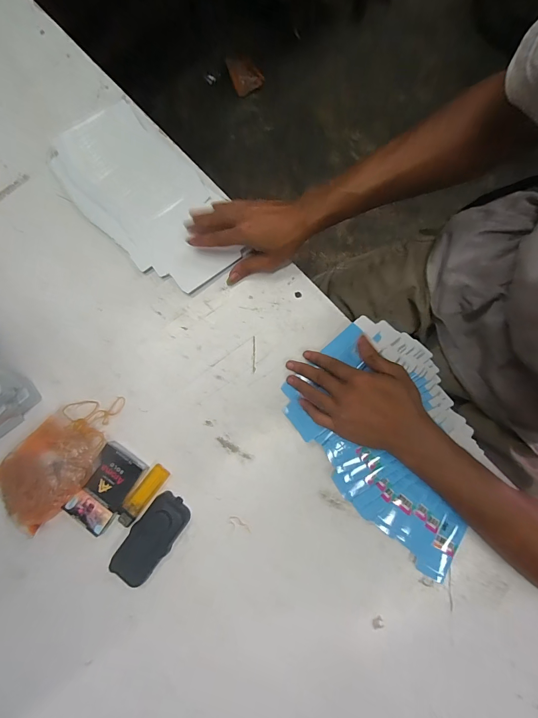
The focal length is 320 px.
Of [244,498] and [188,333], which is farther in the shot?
[188,333]

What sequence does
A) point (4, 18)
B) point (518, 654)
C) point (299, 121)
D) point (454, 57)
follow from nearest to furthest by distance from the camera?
1. point (518, 654)
2. point (4, 18)
3. point (299, 121)
4. point (454, 57)

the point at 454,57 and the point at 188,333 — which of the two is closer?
the point at 188,333

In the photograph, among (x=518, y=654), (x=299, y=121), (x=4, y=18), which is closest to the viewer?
(x=518, y=654)

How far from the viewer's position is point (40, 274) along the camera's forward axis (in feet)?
1.542

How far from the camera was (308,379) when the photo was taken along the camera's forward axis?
40.9cm

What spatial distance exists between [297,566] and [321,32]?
1.744 metres

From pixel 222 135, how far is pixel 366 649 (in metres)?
1.503

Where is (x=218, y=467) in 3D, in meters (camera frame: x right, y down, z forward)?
(-0.065, 0.140, 0.410)

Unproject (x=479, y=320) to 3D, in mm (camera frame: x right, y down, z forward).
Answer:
(268, -49, 405)

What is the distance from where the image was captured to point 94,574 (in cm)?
39.3

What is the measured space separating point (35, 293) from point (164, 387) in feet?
0.797

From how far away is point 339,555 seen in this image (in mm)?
386

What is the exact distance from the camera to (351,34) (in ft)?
4.220

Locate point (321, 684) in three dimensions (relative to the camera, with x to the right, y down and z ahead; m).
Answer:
(0.061, 0.376, 0.368)

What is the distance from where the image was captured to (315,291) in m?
0.445

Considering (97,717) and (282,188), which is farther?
(282,188)

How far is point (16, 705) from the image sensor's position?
0.364 metres

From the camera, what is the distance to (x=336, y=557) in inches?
15.22

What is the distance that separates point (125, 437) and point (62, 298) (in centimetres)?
22.5

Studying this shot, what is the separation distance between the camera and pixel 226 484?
407 mm

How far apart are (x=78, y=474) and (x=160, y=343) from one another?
0.191 metres

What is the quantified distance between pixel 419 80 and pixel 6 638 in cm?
219.4
